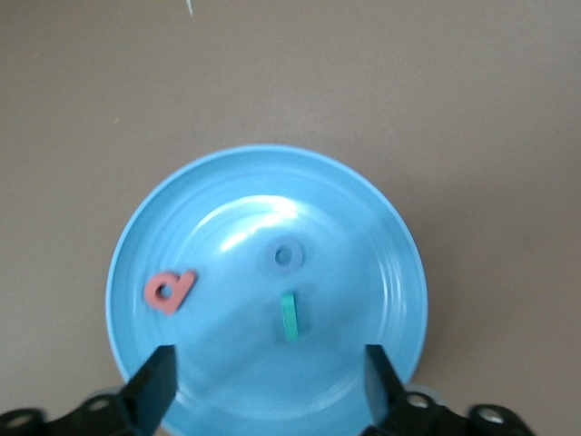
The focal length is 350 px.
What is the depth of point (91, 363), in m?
0.241
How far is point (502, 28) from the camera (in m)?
0.232
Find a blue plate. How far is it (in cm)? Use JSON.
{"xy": [303, 256], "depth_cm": 23.3}
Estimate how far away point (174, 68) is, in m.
0.235
